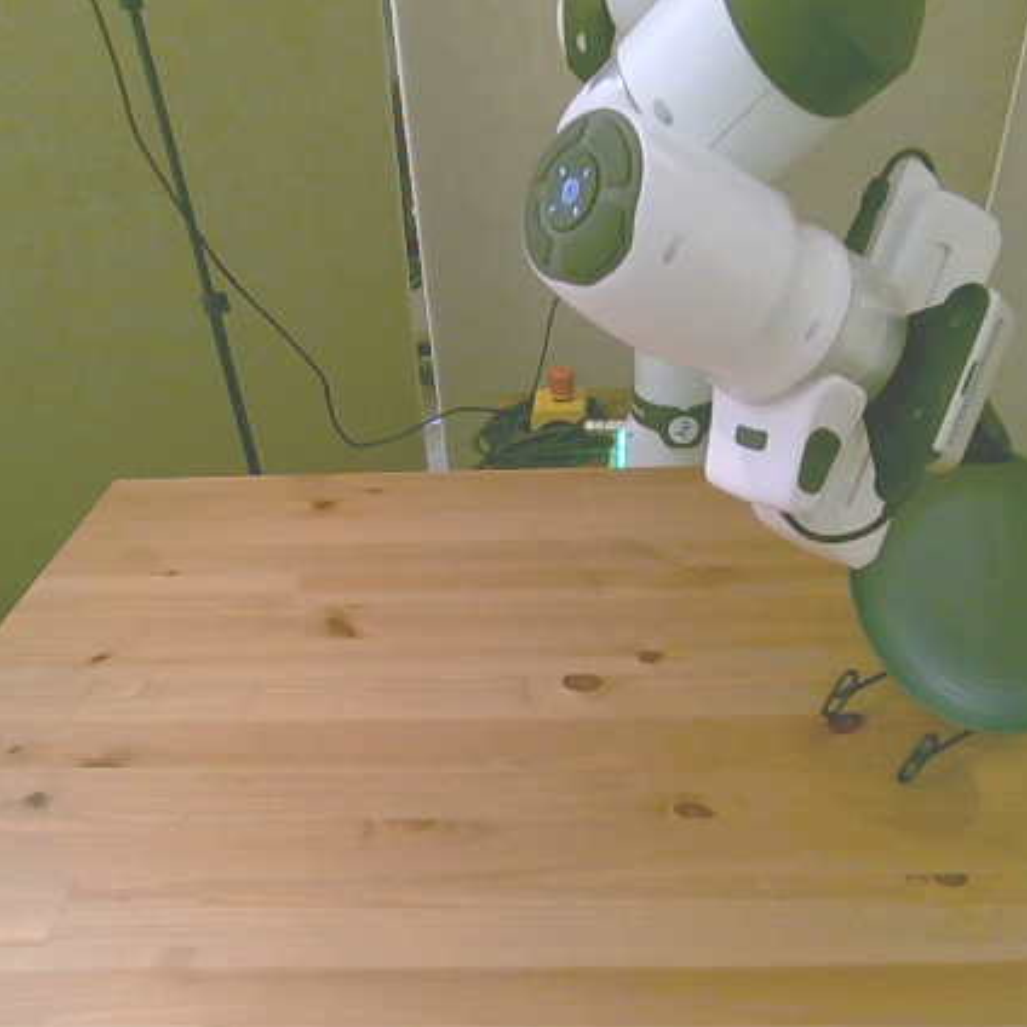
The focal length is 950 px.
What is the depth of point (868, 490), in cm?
50.3
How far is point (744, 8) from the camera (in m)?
0.384
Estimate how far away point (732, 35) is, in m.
0.391
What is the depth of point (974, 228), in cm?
48.9
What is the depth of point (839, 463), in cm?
47.0
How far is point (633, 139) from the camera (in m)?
0.362
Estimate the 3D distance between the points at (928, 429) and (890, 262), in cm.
10.4
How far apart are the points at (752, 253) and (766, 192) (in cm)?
3.5
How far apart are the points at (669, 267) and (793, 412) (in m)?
0.115
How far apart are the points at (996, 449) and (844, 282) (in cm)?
21.0
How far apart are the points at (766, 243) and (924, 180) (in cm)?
15.1
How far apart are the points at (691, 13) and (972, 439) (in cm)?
29.0
